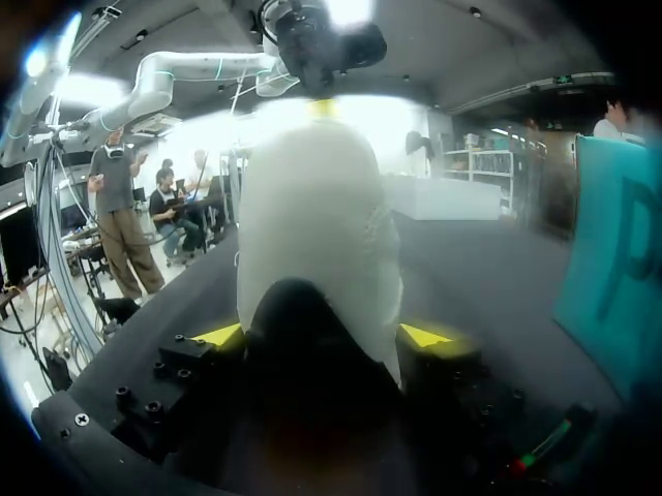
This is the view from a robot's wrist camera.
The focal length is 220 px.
Of the point at (172, 247) and the point at (458, 93), which sits deeper in the scene?
Answer:
point at (458, 93)
Of the point at (474, 178) and the point at (261, 322), which sits deeper in the scene?
Answer:
point at (474, 178)
Of the point at (347, 295) and the point at (371, 122), which sits deeper in the scene?
Answer:
point at (371, 122)
I need to know: is the point at (502, 269) over 10 centimetres from the camera? (yes/no)
Answer:
yes
Any idea how far the point at (458, 93) is from the point at (347, 295) in centimeters? Digits only.
Answer:
505
